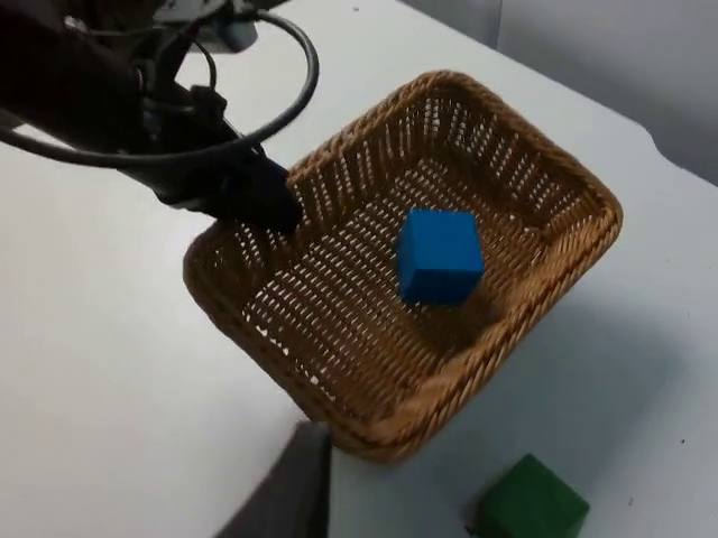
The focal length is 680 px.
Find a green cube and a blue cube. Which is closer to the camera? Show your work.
Green cube: pixel (530, 504), depth ≈ 42.0 cm
Blue cube: pixel (440, 257), depth ≈ 49.7 cm
Compare the depths: 42.0 < 49.7
Closer: green cube
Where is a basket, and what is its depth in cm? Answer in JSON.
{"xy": [377, 367], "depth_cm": 50.0}
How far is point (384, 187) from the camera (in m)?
0.584
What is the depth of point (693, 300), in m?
0.582
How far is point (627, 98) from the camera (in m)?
0.782
